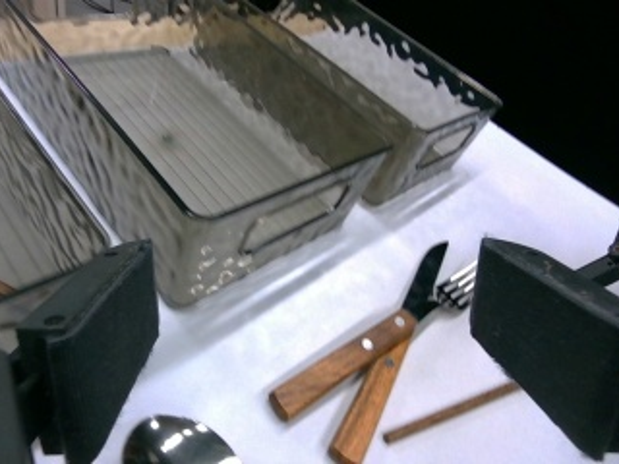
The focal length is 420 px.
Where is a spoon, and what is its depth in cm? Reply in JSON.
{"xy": [169, 439], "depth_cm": 17.7}
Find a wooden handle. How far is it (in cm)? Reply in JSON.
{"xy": [298, 393], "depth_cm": 20.7}
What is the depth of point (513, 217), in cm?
39.9
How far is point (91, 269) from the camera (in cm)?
8.1
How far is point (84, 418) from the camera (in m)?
0.066
